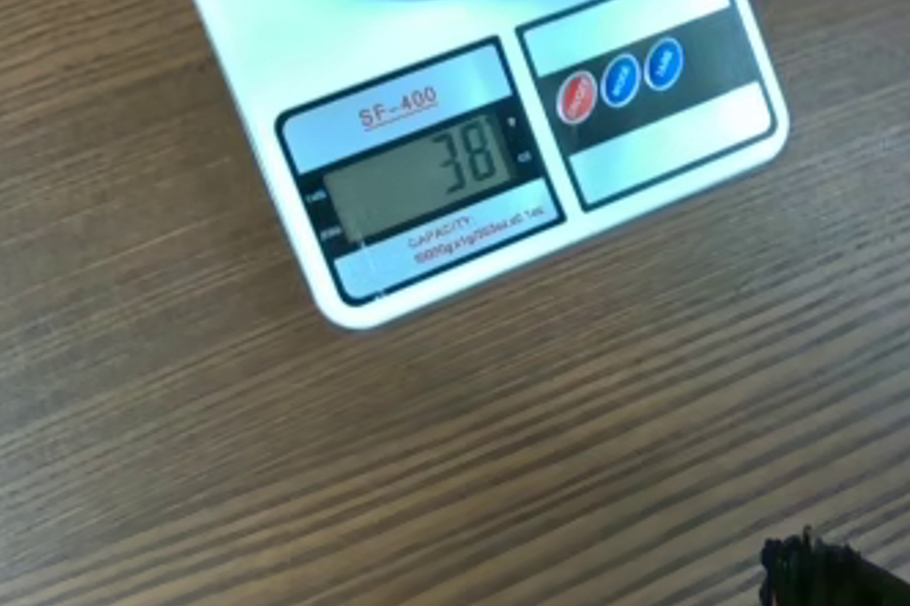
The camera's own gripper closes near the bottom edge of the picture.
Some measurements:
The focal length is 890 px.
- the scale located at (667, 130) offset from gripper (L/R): 8.3 centimeters right
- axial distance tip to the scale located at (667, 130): 17.7 centimeters
